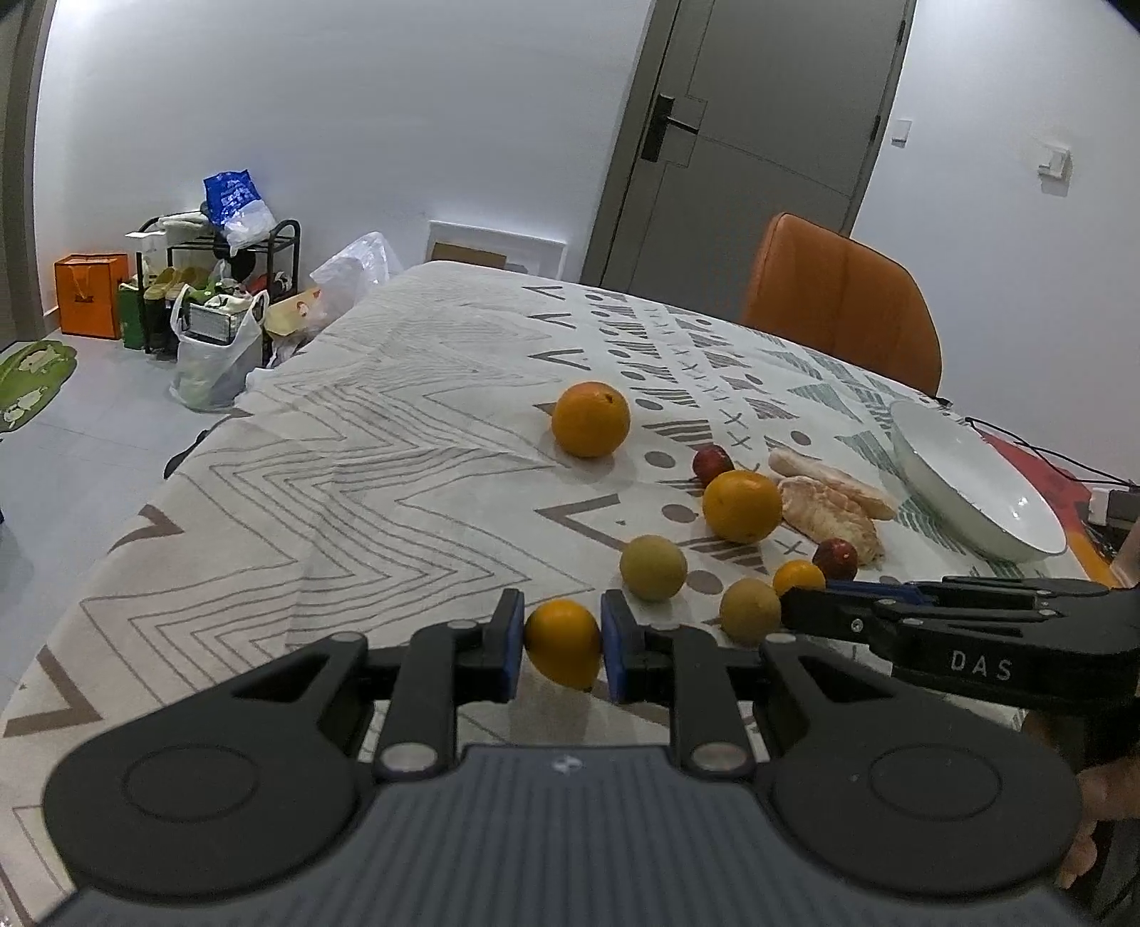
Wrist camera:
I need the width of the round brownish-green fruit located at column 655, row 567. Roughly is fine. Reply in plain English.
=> The round brownish-green fruit located at column 655, row 567 is approximately 1 inch in width.
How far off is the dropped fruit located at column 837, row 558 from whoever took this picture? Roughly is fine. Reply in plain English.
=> Seen from the camera, the dropped fruit located at column 837, row 558 lies at a depth of 9 inches.
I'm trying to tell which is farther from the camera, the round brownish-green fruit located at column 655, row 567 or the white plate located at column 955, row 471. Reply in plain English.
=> Of the two, the round brownish-green fruit located at column 655, row 567 and the white plate located at column 955, row 471, the farther is the white plate.
